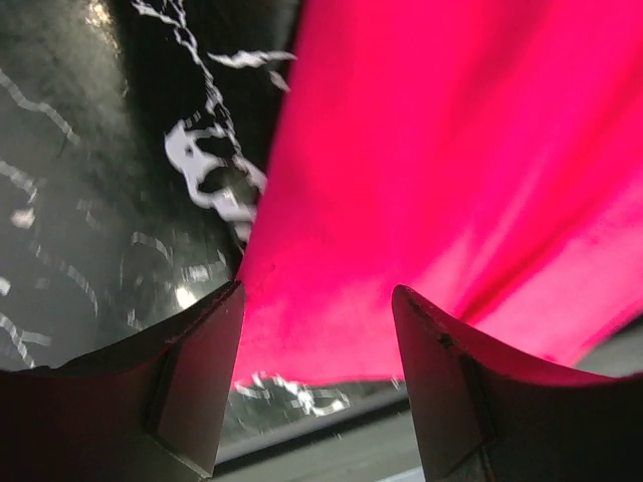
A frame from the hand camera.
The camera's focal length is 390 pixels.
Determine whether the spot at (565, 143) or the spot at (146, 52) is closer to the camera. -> The nearer one is the spot at (146, 52).
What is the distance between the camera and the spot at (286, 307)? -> Looks like 17 cm.
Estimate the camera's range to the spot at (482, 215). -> About 15 cm from the camera.
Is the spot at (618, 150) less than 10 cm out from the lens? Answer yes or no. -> no
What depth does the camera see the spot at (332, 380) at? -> Approximately 22 cm.
